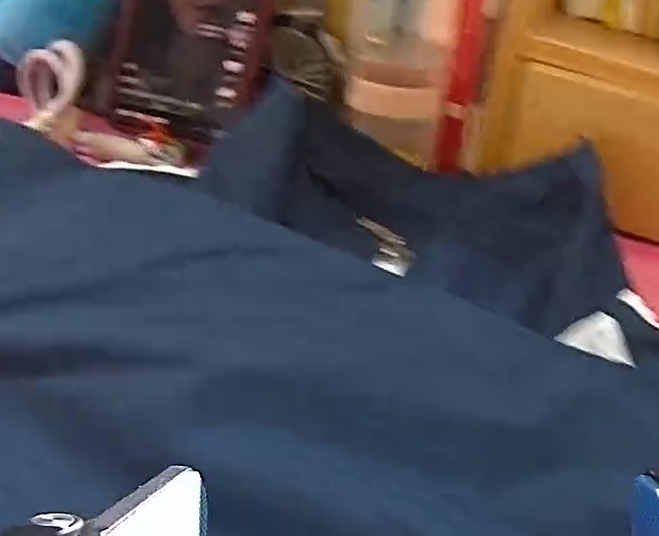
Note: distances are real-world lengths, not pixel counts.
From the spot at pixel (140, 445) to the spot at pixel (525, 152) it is 9.1 in.
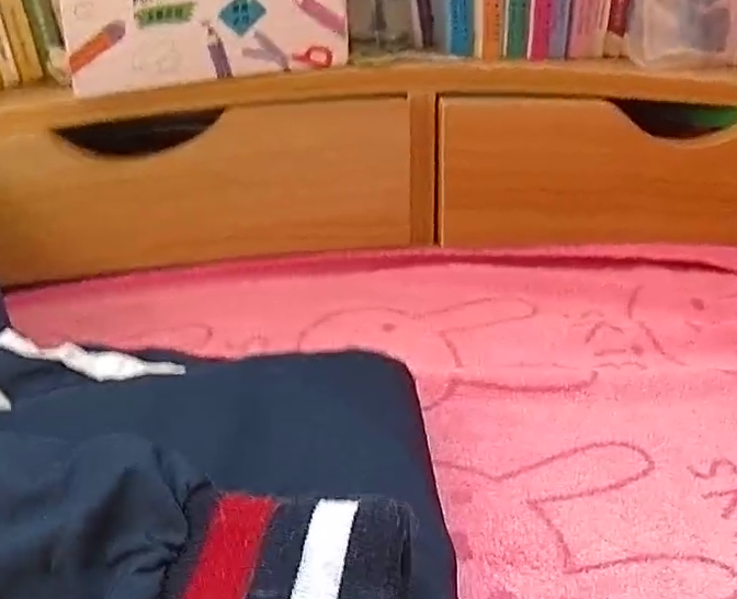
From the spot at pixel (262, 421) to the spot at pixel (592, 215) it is 8.0 in.
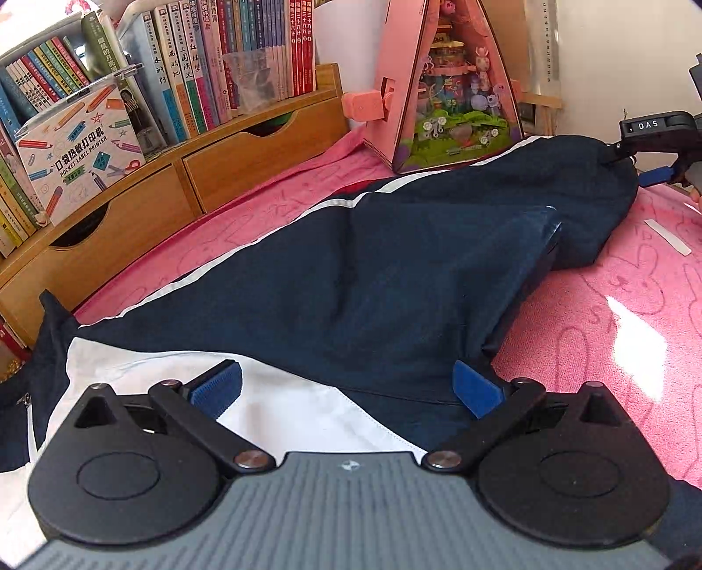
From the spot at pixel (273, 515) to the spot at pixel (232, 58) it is 16.8 in.
